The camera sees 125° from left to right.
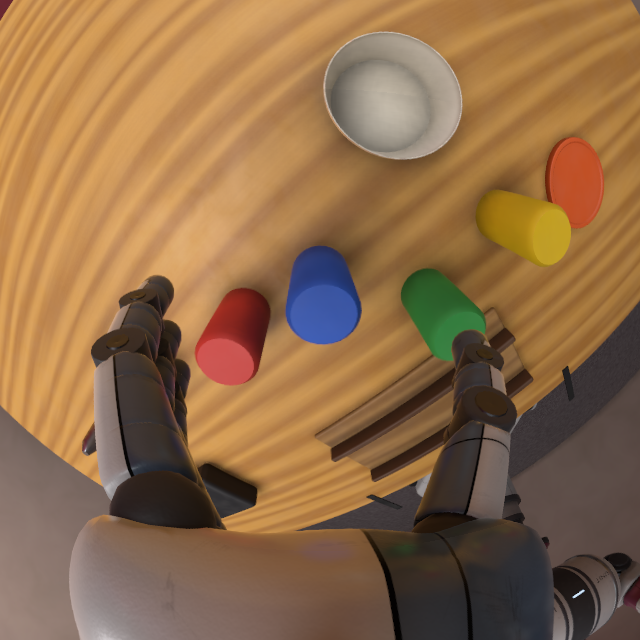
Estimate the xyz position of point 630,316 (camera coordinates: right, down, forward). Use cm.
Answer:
(216.5, -2.4, 122.6)

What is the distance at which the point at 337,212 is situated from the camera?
26.0 cm

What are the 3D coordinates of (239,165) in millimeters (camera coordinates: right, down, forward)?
(-73, -140, 234)

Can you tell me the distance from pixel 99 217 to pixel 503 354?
1.706 feet

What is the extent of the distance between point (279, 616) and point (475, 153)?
326 mm

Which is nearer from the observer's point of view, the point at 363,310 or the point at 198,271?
the point at 198,271

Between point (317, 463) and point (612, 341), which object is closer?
point (317, 463)

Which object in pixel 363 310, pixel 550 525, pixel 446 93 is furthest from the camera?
pixel 550 525

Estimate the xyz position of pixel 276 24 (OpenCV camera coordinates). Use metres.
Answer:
(-0.039, -0.264, 0.166)

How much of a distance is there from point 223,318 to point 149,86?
0.24 m

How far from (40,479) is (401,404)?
2349 millimetres

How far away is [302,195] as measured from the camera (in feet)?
0.82

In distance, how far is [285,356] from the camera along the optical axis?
0.34 meters

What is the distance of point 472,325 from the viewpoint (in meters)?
0.22

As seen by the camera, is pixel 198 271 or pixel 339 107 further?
pixel 198 271

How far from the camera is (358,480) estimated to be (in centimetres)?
48.1

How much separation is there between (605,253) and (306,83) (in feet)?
1.47

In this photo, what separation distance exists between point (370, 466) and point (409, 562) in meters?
0.48

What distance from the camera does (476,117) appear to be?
0.689 feet

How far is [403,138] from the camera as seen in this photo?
8.80 inches

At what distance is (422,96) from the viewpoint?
202 millimetres

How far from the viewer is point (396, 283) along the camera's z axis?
0.30m

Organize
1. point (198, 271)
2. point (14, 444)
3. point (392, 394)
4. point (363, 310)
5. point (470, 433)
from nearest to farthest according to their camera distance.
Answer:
point (470, 433) → point (198, 271) → point (363, 310) → point (392, 394) → point (14, 444)
